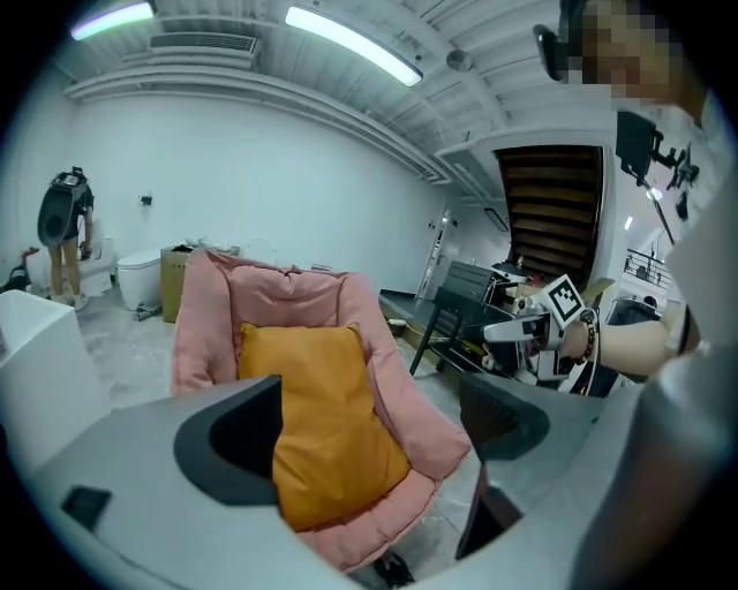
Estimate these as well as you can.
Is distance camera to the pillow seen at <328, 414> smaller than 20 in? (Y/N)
Y
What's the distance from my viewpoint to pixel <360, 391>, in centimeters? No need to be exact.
42 cm
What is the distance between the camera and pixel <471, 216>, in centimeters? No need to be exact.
368 cm
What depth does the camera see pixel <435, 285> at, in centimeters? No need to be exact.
366 cm
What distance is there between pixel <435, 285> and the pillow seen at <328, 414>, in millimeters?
3657 mm
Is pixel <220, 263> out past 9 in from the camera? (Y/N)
Y
